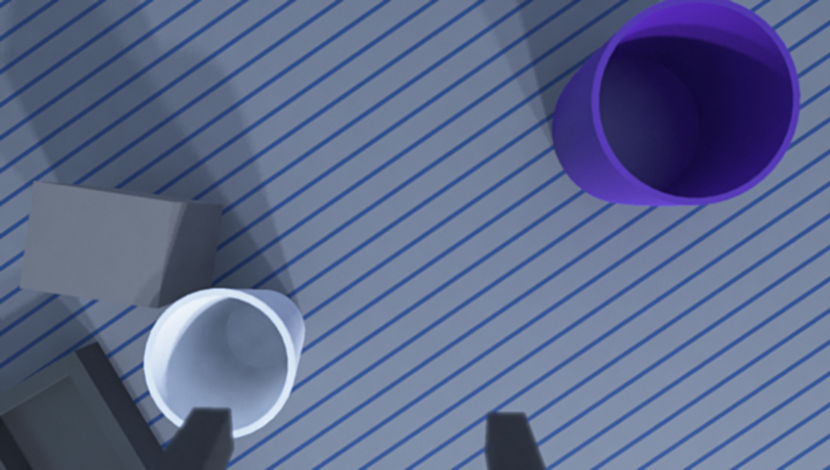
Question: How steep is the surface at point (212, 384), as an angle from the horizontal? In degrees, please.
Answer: 83°.

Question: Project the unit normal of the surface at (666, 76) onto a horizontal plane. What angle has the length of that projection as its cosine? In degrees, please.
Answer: 90°.

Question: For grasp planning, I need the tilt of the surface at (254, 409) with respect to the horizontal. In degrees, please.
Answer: 83°.

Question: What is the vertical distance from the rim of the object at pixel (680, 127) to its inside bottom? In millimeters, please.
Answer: 86 mm.

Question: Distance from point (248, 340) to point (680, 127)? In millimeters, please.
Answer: 264 mm.

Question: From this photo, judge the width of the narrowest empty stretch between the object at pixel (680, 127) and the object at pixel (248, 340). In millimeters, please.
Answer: 154 mm.

